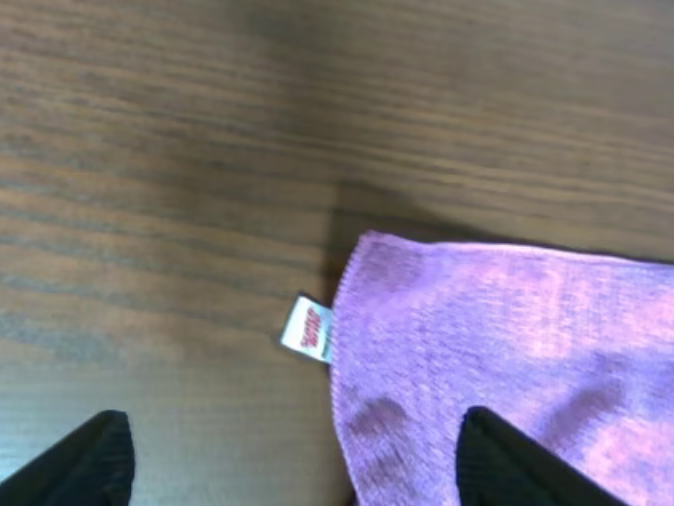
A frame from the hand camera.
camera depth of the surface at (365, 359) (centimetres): 20.5
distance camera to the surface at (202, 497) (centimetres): 18.8
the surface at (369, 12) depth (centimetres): 22.7
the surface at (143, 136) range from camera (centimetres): 18.9
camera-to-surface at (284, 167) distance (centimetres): 20.8
